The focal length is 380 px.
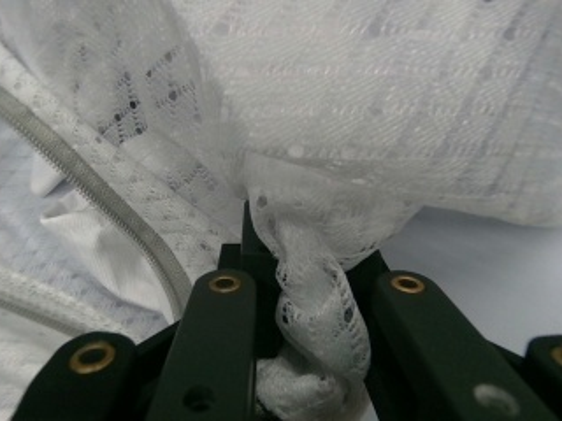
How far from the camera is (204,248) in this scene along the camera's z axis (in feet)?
0.387

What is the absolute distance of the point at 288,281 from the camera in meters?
0.076

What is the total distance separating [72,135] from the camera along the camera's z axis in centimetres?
10.9

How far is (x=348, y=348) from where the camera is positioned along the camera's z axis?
73 millimetres

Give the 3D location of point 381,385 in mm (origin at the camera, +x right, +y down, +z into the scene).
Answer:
(18, 31, 69)

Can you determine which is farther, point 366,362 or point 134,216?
point 134,216

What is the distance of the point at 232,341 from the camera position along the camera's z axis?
0.055m

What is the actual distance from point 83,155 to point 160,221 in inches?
1.17

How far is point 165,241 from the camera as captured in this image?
115 millimetres

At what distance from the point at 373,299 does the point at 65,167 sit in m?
0.094

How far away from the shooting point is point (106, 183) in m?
0.109

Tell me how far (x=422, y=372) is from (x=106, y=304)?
12.0 cm

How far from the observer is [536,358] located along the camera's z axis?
0.057 m

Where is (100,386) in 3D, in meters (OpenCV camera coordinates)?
(-0.024, 0.024, 0.049)

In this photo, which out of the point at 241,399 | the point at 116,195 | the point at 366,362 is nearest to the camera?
the point at 241,399

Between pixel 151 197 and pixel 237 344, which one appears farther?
pixel 151 197

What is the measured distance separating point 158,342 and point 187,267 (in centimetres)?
5.5
